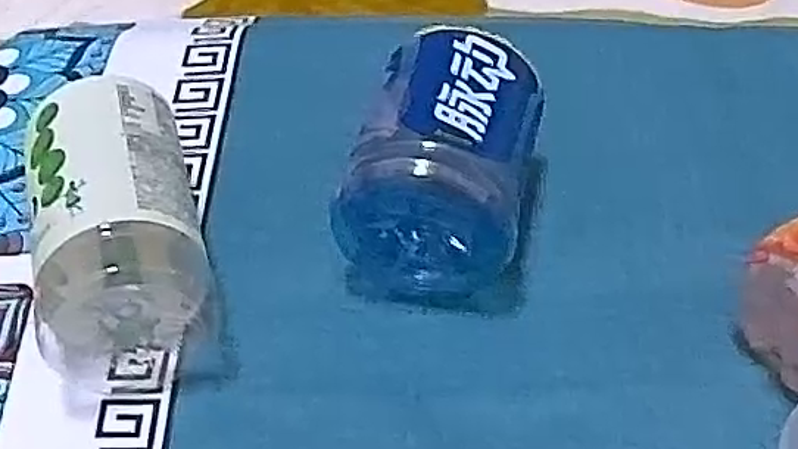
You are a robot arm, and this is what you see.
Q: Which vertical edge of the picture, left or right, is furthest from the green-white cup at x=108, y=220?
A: right
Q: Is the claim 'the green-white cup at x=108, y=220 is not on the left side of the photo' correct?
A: no
